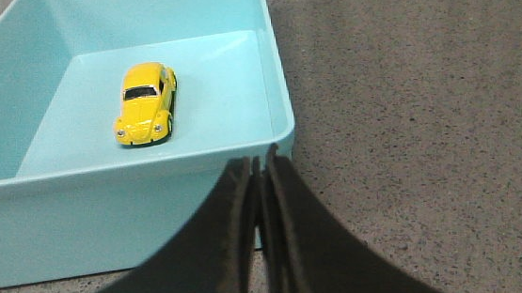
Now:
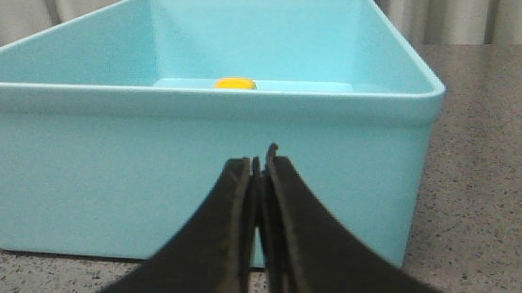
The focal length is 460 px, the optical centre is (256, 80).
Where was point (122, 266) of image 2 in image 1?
[77, 282]
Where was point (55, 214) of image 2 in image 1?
[8, 263]
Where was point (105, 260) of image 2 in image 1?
[62, 280]
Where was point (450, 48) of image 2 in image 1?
out of view
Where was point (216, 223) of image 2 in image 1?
on the gripper
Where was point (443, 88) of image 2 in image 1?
[294, 124]
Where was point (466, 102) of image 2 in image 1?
[355, 33]
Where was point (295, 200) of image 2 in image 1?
on the gripper
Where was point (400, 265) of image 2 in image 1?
hidden
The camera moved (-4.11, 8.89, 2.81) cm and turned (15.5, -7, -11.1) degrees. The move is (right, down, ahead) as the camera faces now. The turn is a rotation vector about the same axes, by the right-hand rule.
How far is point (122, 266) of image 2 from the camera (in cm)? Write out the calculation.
In image 1: (77, 282)
Lens distortion: small
Corrected for the turn = (77, 282) rotated by (-15.5, 7, 11.1) degrees = (64, 398)
Shift in y = 398 − 266 = 132 px
Pixels from centre = 398 − 80 = 318 px
Depth = (focal length × move down − pixels from centre × move ahead) / shift = (460 × 8.89 − 318 × 2.81) / 132 = (4089.4 − 893.58) / 132 = 3195.82 / 132 = 24.2 cm
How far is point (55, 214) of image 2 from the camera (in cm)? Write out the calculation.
In image 1: (8, 263)
Lens distortion: small
Corrected for the turn = (8, 263) rotated by (-15.5, 7, 11.1) degrees = (3, 355)
Shift in y = 355 − 214 = 141 px
Pixels from centre = 355 − 80 = 275 px
Depth = (focal length × move down − pixels from centre × move ahead) / shift = (460 × 8.89 − 275 × 2.81) / 141 = (4089.4 − 772.75) / 141 = 3316.65 / 141 = 23.5 cm
